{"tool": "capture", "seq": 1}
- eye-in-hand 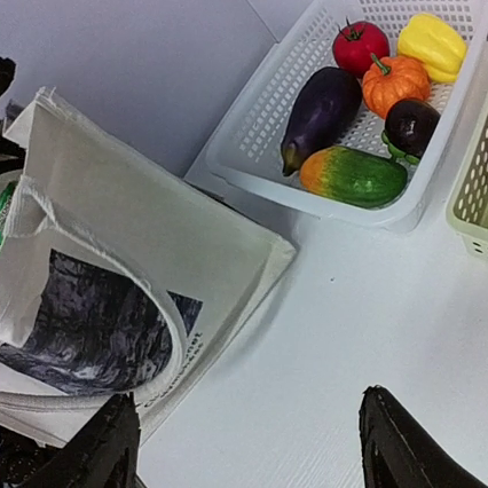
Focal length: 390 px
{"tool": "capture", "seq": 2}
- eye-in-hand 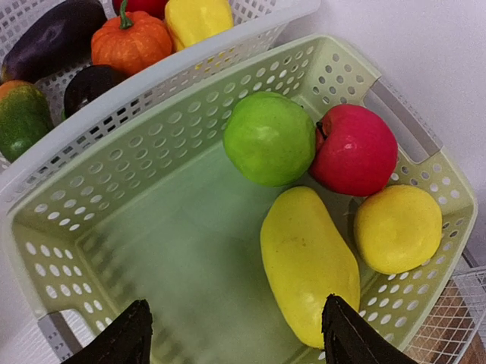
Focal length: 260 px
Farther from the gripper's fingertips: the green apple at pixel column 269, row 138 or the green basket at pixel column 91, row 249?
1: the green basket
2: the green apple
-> 1
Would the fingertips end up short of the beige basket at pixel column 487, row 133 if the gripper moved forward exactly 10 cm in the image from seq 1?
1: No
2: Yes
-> 2
